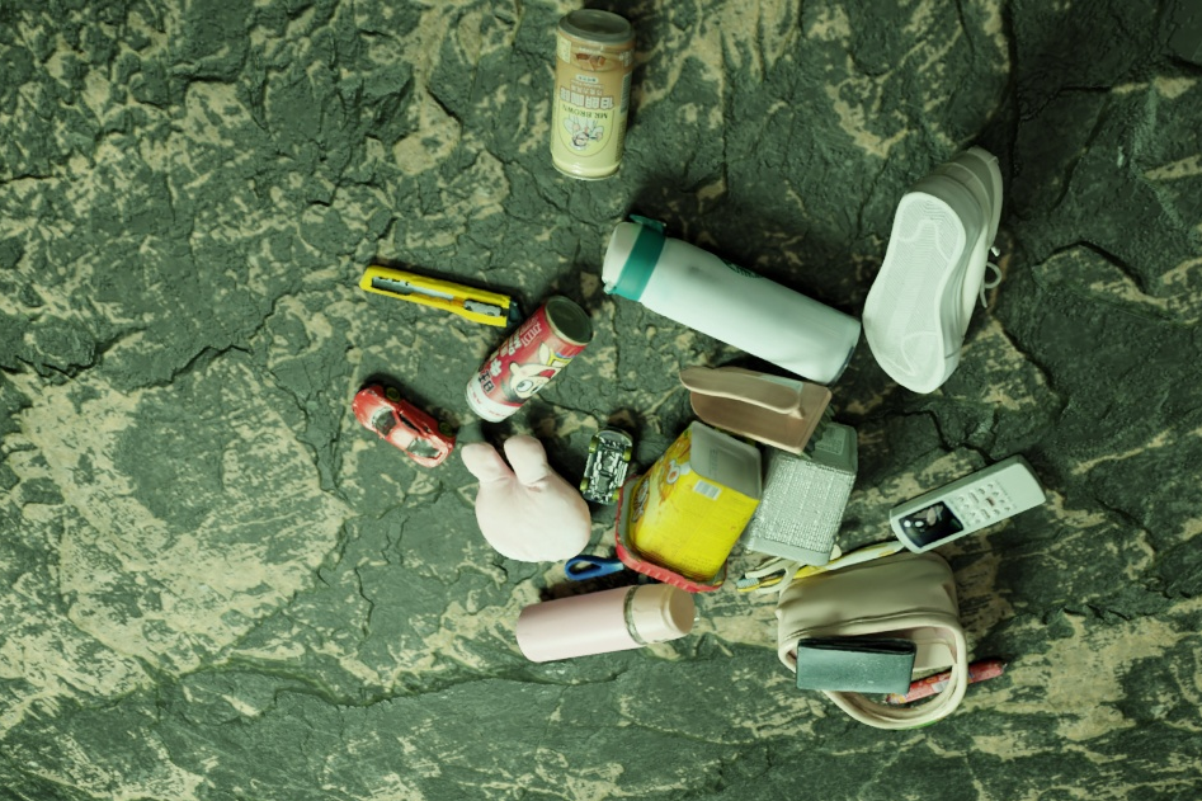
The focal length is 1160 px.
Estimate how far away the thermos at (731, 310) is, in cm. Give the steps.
Opposite edges: (607, 245), (853, 353)
Actual size across the line of sight ≈ 23.0 cm
Size in the image = √((853 − 607)² + (353 − 245)²) = 269 px
Distance = focal length × actual size ÷ size in the image = 1160 × 23.0 ÷ 269 = 99.2 cm
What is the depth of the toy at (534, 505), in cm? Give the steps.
Opposite edges: (475, 508), (588, 508)
Actual size across the line of sight ≈ 11.5 cm
Size in the image = 588 − 475 = 113 px
Distance = focal length × actual size ÷ size in the image = 1160 × 11.5 ÷ 113 = 118.1 cm
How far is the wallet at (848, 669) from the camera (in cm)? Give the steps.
Opposite edges: (795, 662), (914, 665)
Actual size across the line of sight ≈ 12.1 cm
Size in the image = √((914 − 795)² + (665 − 662)²) = 119 px
Distance = focal length × actual size ÷ size in the image = 1160 × 12.1 ÷ 119 = 117.9 cm
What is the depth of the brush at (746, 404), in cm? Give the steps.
Opposite edges: (679, 374), (823, 418)
Actual size across the line of sight ≈ 13.4 cm
Size in the image = √((823 − 679)² + (418 − 374)²) = 151 px
Distance = focal length × actual size ÷ size in the image = 1160 × 13.4 ÷ 151 = 102.9 cm
